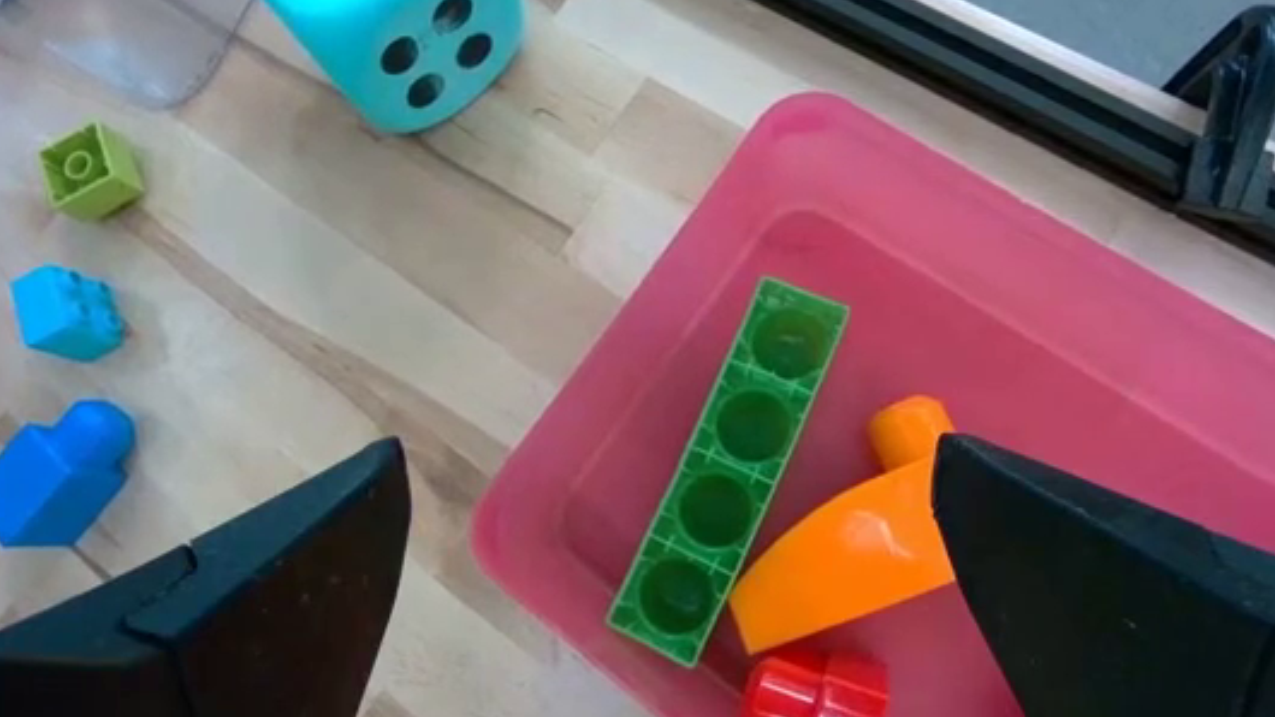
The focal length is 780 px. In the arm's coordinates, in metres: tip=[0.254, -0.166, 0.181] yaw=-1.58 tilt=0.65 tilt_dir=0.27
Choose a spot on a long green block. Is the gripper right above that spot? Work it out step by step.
Long green block: at (727, 492)
Spot straight below the gripper: (745, 526)
Gap right in the image: about -0.005 m
Gap up in the image: about 0.012 m
Image right, in the arm's axes = (cos(yaw), sin(yaw)) = (cos(-1.58), sin(-1.58)) = (-0.009, -1.000)
Image up, in the arm's axes = (-sin(yaw), cos(yaw)) = (1.000, -0.009)
Move = gap right * image right + gap up * image up = -0.005 * (-0.009, -1.000) + 0.012 * (1.000, -0.009) = (0.012, 0.005) m
New position = tip + move = (0.254, -0.166) + (0.012, 0.005) = (0.266, -0.161) m
Distance to move = sqrt(0.012^2 + 0.005^2) = 0.013 m
Lined up (within 0.02 m)? 0.013 < 0.02, so yes
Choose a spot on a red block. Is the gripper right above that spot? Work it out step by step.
Red block: at (816, 708)
Spot straight below the gripper: (745, 526)
Gap right in the image: about 0.019 m
Gap up in the image: about -0.050 m
Image right, in the arm's axes = (cos(yaw), sin(yaw)) = (cos(-1.58), sin(-1.58)) = (-0.009, -1.000)
Image up, in the arm's axes = (-sin(yaw), cos(yaw)) = (1.000, -0.009)
Move = gap right * image right + gap up * image up = 0.019 * (-0.009, -1.000) + (-0.050) * (1.000, -0.009) = (-0.050, -0.019) m
New position = tip + move = (0.254, -0.166) + (-0.050, -0.019) = (0.204, -0.185) m
Distance to move = sqrt((-0.050)^2 + (-0.019)^2) = 0.053 m
Lined up (within 0.02 m)? 0.053 >= 0.02, so no
